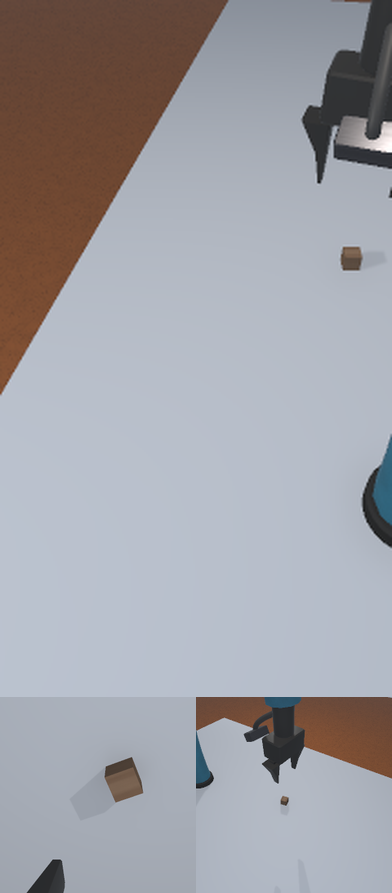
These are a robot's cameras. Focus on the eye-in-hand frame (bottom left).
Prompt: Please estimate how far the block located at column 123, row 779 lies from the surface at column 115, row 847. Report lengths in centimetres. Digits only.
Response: 7.8

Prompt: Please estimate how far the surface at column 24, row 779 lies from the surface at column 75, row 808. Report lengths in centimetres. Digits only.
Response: 4.7

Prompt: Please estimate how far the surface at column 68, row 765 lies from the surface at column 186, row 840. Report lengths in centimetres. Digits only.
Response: 11.9

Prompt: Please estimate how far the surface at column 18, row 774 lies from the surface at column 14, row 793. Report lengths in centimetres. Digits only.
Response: 1.8

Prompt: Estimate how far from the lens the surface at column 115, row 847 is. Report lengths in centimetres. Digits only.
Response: 26.2

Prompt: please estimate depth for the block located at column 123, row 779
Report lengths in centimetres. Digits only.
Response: 20.9

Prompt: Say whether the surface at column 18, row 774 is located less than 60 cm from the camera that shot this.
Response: yes

